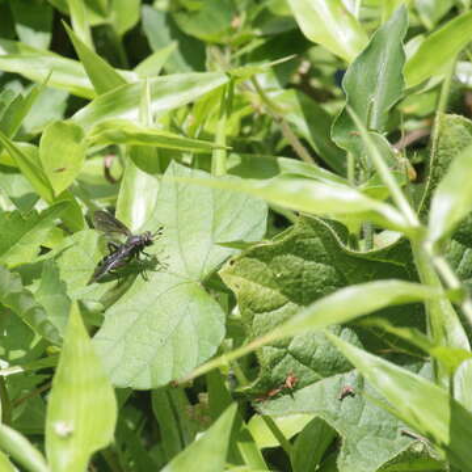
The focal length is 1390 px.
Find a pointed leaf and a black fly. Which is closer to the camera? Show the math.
Pointed leaf: pixel (159, 97), depth ≈ 33.8 cm
Black fly: pixel (119, 248), depth ≈ 29.7 cm
Comparison: 29.7 < 33.8
Answer: black fly
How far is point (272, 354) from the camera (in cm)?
28.0
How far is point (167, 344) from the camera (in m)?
0.275
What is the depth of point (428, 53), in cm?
31.8
